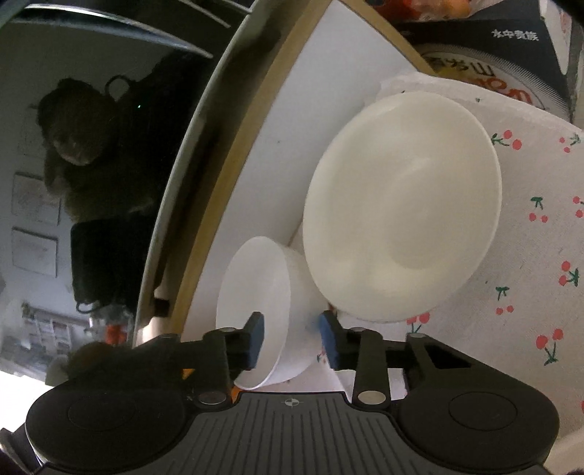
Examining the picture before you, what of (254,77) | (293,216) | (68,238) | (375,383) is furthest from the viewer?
(293,216)

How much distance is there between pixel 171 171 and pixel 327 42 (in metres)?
0.162

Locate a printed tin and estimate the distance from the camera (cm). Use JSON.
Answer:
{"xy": [492, 80], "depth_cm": 27.4}

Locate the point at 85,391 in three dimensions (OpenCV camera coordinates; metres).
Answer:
(-0.052, 0.035, 0.047)

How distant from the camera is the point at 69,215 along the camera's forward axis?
137mm

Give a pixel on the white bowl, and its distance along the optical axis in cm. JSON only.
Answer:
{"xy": [255, 303], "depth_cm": 18.8}

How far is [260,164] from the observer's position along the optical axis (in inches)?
8.41

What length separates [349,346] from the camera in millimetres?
92

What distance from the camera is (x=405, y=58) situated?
0.675 ft

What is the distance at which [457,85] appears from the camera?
0.411 ft

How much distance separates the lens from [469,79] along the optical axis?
311 mm

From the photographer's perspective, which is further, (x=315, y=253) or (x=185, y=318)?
(x=185, y=318)

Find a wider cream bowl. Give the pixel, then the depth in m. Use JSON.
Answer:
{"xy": [401, 205], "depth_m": 0.153}

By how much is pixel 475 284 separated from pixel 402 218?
0.195 feet

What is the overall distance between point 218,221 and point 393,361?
18.4cm

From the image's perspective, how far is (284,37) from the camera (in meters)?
0.168

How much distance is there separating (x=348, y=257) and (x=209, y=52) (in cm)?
14.3

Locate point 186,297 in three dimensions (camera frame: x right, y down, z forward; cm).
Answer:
(-10.4, 4.4, 25.1)

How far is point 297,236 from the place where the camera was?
244mm

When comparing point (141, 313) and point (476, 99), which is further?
point (141, 313)
